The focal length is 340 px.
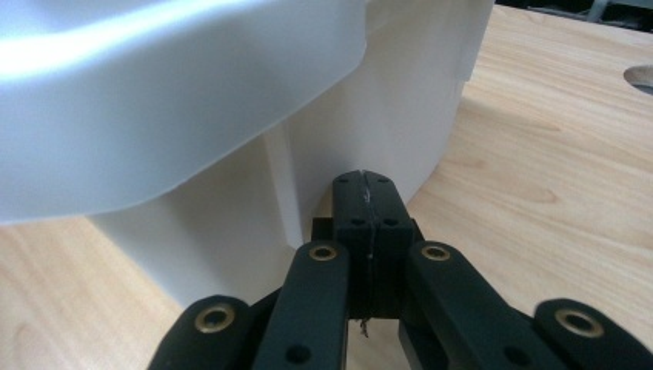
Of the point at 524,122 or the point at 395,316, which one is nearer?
the point at 395,316

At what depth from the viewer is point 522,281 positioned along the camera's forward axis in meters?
0.15

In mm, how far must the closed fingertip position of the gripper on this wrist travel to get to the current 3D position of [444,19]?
71

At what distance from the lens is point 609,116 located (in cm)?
22.7

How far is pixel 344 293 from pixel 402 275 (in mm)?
25

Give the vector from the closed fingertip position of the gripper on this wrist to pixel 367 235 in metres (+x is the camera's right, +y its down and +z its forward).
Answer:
(0.001, 0.005, -0.035)

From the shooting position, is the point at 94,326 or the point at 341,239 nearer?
the point at 341,239

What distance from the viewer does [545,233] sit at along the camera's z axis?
0.549ft

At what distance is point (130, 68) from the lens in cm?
4.6

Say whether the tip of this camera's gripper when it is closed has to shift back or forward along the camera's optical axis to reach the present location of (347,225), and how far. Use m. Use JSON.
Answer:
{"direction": "back", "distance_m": 0.034}

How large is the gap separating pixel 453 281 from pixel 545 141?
196mm

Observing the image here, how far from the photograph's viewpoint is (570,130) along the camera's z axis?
21.9 cm

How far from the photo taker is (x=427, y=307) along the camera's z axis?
6.4 cm

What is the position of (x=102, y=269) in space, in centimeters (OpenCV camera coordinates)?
(-11.3, 4.3, 16.7)

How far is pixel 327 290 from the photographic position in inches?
2.40

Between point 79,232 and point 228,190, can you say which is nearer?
point 228,190

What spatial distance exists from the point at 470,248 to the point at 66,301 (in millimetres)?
194

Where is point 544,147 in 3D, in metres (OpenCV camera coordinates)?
(0.138, -0.024, 0.210)

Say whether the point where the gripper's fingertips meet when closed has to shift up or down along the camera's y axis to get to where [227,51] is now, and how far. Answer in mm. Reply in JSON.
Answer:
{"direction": "up", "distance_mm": 28}

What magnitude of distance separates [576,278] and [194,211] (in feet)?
0.55

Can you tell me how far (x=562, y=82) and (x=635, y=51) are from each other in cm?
8.9

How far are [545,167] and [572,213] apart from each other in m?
0.03

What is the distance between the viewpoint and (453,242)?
167 mm

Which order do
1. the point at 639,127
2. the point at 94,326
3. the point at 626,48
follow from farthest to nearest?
the point at 626,48
the point at 639,127
the point at 94,326

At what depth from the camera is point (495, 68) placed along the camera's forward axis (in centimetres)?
27.7

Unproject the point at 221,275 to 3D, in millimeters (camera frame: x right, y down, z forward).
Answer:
(-27, 23, 86)

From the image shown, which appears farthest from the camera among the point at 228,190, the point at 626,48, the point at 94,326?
the point at 626,48
